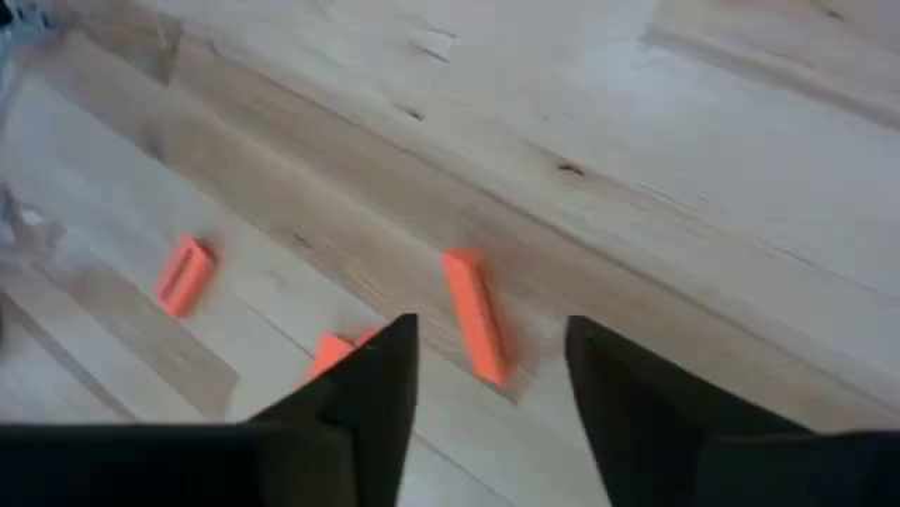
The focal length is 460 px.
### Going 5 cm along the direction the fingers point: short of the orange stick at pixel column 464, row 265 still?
Yes.

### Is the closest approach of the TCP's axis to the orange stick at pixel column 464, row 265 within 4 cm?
Yes.

